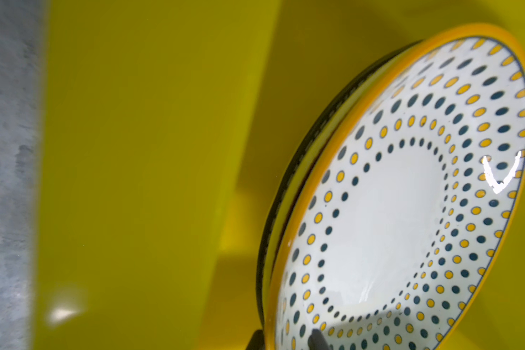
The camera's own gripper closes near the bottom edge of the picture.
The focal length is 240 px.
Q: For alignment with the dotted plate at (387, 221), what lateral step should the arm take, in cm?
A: 6.4 cm right
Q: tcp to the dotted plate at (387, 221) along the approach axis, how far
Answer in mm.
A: ~67 mm
